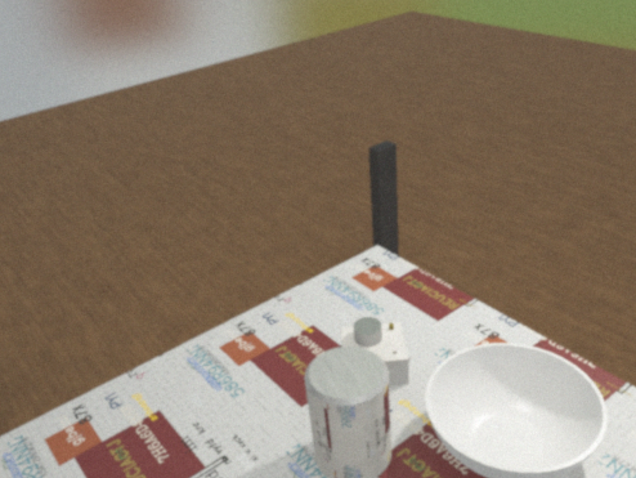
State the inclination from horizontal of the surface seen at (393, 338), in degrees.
0°

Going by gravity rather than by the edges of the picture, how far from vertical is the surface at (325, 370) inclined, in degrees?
90°

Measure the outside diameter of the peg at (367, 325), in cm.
3.1 cm

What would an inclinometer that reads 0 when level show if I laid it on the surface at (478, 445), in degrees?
5°

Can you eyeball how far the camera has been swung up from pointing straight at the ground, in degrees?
59°

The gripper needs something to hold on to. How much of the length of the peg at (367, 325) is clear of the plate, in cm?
1.7 cm

